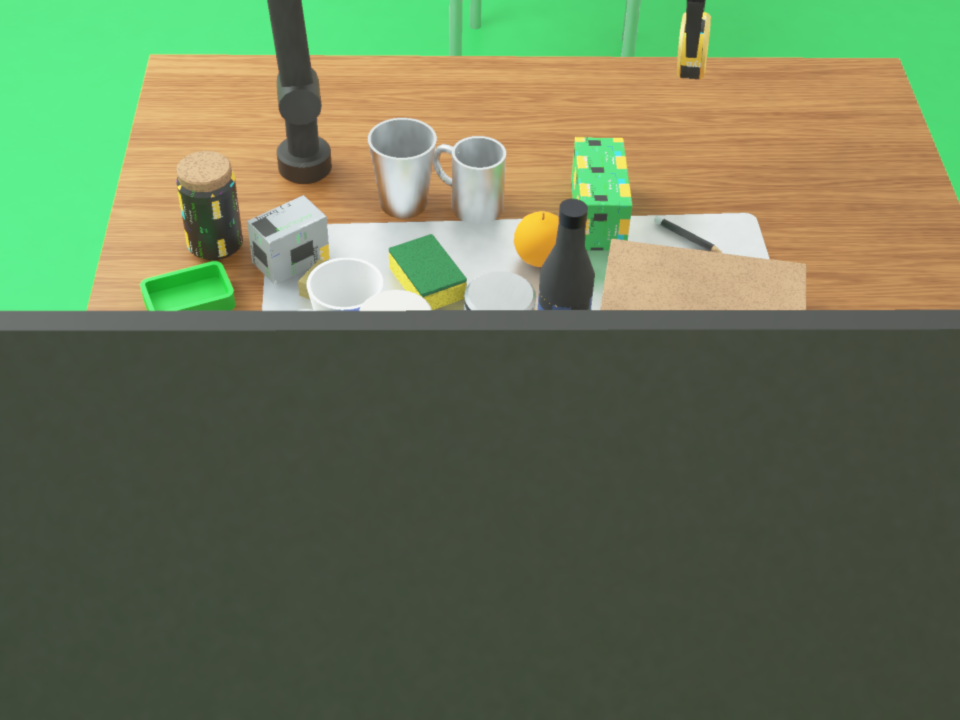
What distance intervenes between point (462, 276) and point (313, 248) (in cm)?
19.0

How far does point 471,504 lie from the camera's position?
43.92 inches

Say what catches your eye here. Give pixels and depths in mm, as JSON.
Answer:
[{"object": "can", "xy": [697, 63], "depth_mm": 1772}, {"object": "box", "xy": [288, 239], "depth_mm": 1662}]

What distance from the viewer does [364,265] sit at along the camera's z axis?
5.238 ft

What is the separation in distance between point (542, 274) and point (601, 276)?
0.226m

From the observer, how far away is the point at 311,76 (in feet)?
5.718

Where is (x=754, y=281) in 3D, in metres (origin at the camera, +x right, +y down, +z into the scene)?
(0.323, -0.093, 1.636)

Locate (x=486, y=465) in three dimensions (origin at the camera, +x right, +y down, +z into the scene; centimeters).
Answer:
(0.5, 8.2, 108.1)

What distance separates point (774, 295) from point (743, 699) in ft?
1.630

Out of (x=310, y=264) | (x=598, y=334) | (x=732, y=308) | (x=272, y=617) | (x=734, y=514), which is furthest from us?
(x=310, y=264)

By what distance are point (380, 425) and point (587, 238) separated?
0.752 meters

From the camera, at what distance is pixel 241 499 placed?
1104 millimetres

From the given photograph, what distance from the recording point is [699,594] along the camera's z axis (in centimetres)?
121.5

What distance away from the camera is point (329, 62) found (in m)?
2.029

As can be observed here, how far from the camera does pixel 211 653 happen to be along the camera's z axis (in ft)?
4.143

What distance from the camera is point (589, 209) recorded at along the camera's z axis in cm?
170.4

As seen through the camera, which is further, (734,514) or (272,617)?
(272,617)

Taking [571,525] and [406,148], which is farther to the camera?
[406,148]
